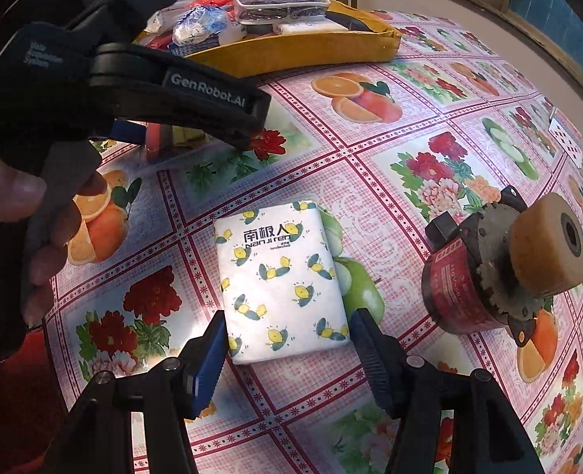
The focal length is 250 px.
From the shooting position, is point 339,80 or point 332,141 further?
point 339,80

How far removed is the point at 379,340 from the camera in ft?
0.27

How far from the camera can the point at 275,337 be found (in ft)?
0.29

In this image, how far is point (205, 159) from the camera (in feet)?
0.54

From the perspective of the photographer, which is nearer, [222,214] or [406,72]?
[222,214]

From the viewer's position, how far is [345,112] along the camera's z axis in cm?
18.3

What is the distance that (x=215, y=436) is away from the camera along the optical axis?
0.10 m

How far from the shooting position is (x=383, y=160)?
0.16 m

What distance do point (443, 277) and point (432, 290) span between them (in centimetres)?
1.2

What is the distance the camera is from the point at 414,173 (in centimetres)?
15.8

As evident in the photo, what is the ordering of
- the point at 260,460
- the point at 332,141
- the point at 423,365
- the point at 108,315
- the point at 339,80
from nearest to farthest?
1. the point at 423,365
2. the point at 260,460
3. the point at 108,315
4. the point at 332,141
5. the point at 339,80

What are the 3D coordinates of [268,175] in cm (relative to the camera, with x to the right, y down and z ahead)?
(-1.5, -4.0, 15.7)

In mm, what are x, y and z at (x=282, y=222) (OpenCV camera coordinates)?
(-4, -7, 121)

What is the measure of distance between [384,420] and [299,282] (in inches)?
3.54

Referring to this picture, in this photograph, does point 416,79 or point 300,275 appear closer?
point 300,275

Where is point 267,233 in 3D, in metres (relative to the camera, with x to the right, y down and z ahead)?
(-0.011, -0.001, 0.118)

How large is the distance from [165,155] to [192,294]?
112 millimetres

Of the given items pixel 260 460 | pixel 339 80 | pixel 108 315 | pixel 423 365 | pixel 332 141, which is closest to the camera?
pixel 423 365

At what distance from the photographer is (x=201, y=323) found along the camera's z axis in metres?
0.12

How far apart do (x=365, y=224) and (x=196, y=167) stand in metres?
0.12

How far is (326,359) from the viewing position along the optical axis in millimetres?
112

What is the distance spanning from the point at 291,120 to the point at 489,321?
7.22 inches

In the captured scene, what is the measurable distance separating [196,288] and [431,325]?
0.440 ft
